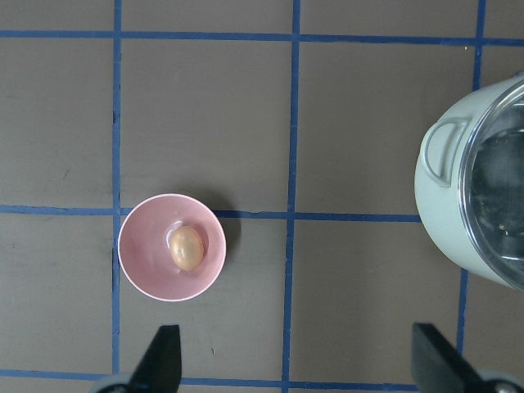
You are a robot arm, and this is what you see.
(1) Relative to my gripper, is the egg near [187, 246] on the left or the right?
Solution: Left, judging by the image.
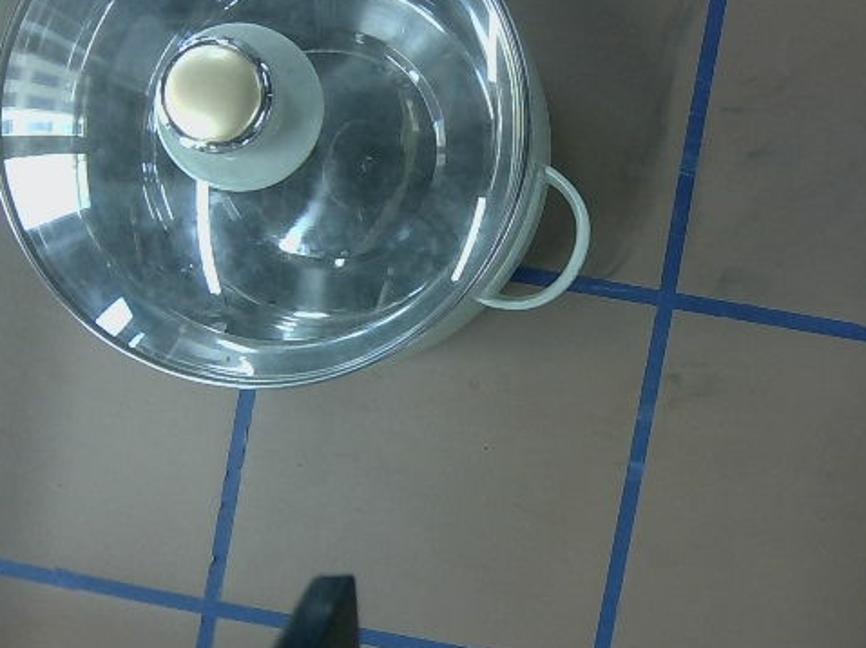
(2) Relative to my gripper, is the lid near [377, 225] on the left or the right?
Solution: Left, judging by the image.
